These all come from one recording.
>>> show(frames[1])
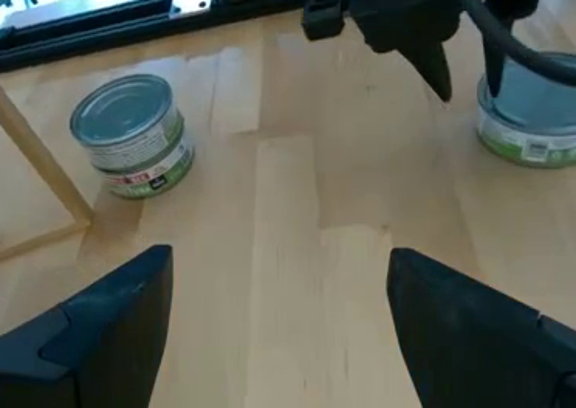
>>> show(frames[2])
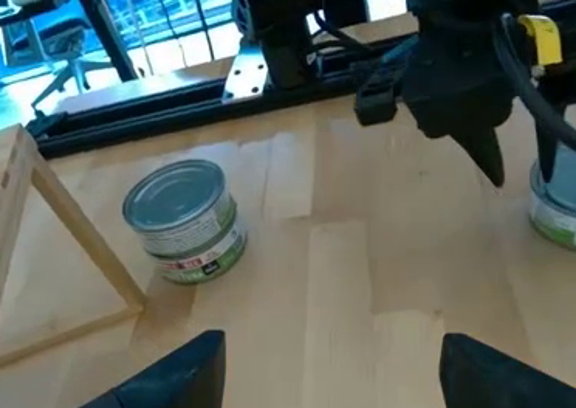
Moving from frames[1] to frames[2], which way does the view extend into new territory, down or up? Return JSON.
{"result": "up"}
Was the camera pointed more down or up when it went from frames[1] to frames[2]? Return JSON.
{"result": "up"}
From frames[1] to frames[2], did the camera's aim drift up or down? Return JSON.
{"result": "up"}
